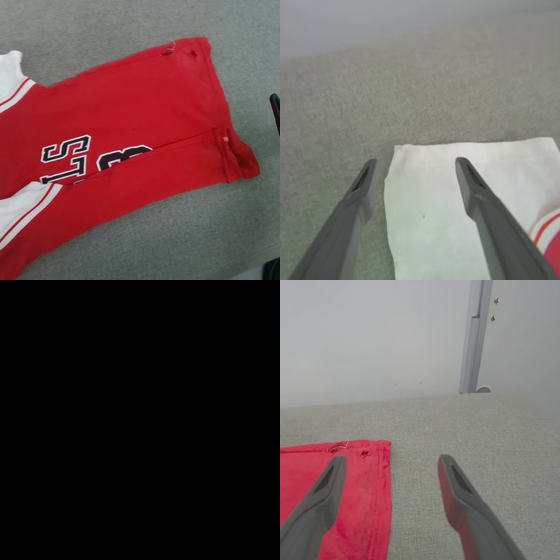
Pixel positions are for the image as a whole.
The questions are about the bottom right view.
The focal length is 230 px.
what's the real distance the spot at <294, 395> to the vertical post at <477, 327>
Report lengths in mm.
Around 484 mm
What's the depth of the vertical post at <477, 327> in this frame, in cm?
Around 54.4 cm
